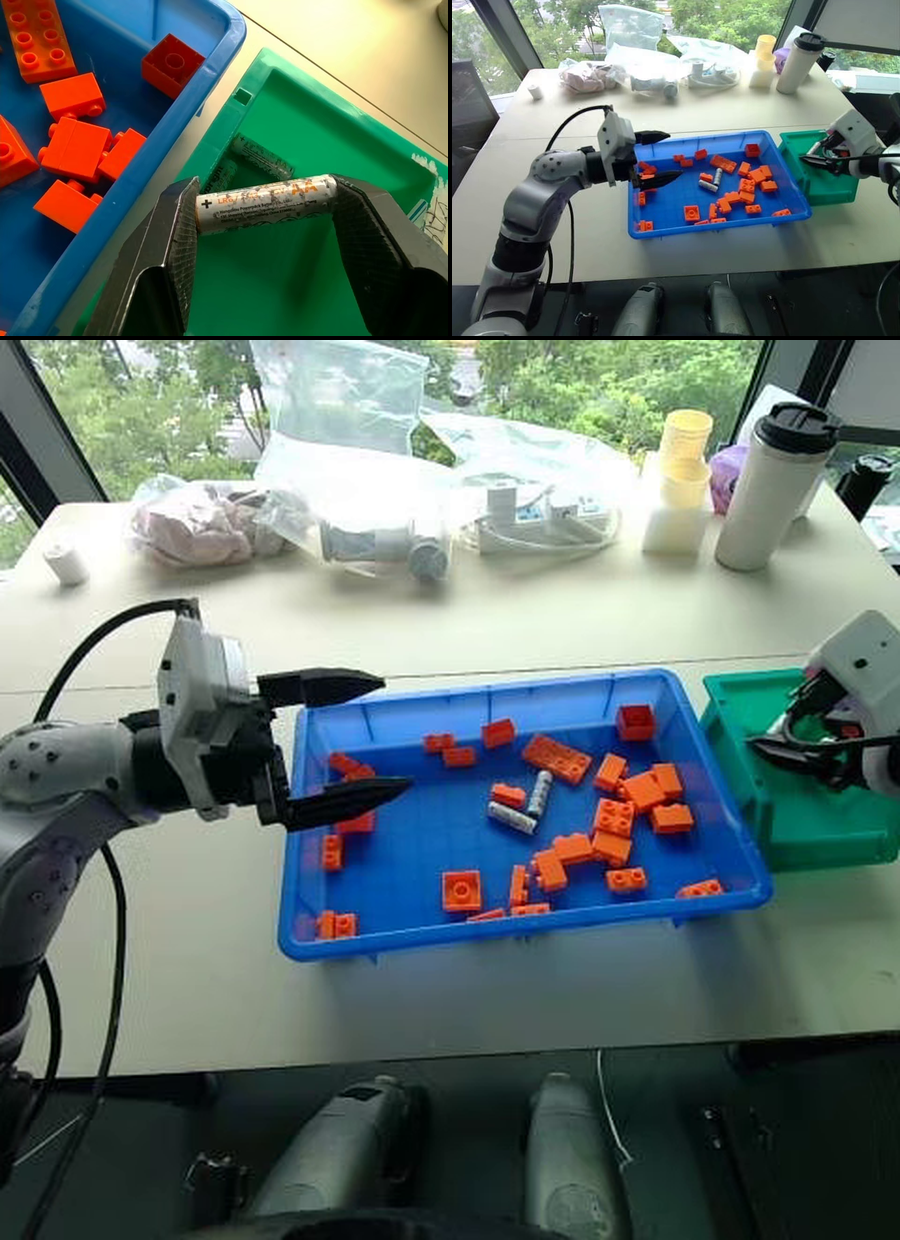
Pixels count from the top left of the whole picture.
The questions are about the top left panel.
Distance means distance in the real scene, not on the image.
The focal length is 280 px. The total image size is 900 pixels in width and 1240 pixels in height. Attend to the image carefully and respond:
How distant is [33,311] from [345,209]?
0.10 meters

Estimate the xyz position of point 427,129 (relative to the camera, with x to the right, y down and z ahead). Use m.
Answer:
(0.192, -0.036, 0.255)

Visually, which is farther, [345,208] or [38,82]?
[38,82]

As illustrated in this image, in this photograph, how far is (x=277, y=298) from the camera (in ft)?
0.49

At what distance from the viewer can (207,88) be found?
0.13 m

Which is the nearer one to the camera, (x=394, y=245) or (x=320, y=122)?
(x=394, y=245)

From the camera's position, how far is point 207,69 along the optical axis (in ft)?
0.44

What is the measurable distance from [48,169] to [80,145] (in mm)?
20

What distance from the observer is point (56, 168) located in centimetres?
14.1

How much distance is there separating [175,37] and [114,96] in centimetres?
5.6

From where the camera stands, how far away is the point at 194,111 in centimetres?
12.6

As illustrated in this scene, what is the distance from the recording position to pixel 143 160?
115 millimetres

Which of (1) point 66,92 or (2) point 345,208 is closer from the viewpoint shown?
(2) point 345,208

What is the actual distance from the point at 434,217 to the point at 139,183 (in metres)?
0.14

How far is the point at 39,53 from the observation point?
0.562ft

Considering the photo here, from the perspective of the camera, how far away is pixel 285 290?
0.498 ft

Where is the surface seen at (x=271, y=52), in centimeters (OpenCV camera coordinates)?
(2.5, -5.8, 13.8)

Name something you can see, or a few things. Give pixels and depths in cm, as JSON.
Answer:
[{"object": "green bin", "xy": [364, 133], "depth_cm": 14.0}]
